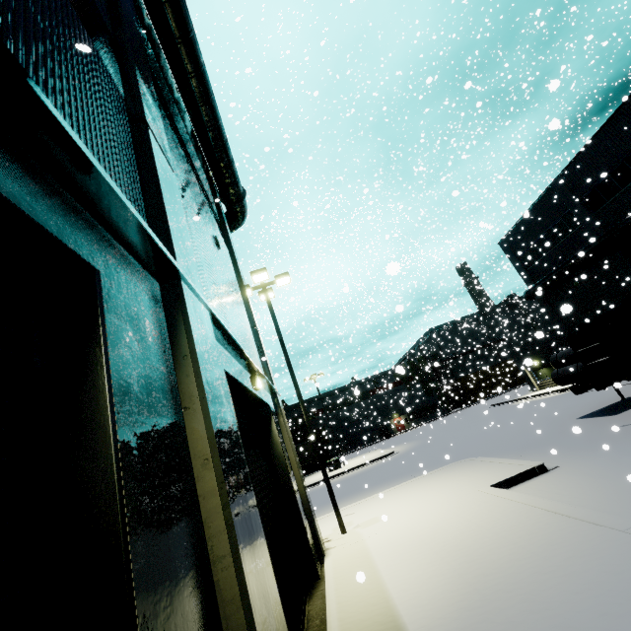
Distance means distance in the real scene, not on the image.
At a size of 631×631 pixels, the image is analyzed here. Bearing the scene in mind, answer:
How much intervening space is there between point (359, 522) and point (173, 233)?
1151 centimetres

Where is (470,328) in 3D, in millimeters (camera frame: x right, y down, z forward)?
(31362, 2688, 63719)

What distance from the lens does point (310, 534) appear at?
8859 millimetres

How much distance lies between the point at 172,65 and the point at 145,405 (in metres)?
10.5

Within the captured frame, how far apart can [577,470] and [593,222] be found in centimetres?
2233

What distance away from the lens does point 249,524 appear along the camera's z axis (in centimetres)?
291

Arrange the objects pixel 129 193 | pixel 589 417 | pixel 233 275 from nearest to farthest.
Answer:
pixel 129 193 < pixel 233 275 < pixel 589 417

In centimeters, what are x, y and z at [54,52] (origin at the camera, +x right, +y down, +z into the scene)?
(-214, -216, 259)

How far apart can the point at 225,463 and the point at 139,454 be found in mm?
1018

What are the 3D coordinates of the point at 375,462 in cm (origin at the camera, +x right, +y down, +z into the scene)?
(535, 1321, 2828)

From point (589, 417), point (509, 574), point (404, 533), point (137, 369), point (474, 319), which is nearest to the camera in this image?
point (137, 369)

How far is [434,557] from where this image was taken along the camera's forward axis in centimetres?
654

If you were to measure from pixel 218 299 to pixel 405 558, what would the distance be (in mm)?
7006

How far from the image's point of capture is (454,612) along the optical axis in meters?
4.67

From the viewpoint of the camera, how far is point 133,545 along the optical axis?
62.9 inches

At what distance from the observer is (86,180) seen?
81.0 inches

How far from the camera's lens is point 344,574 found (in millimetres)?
7363

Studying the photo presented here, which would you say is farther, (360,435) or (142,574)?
(360,435)

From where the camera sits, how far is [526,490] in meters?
8.97

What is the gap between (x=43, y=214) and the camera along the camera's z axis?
69.2 inches

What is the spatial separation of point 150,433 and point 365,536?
9.62m

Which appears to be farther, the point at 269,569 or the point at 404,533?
the point at 404,533
